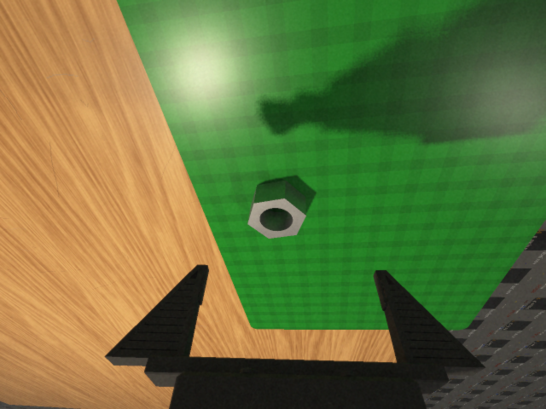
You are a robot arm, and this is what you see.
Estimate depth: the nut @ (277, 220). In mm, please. 228 millimeters from the camera.
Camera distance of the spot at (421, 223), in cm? The spot at (421, 223) sits about 23.4 centimeters away.
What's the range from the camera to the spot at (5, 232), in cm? That's 28.0 centimeters.
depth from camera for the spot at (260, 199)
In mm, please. 203 millimeters.
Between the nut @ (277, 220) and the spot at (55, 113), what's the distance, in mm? Somewhere around 167 millimeters.
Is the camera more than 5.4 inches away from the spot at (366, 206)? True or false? true
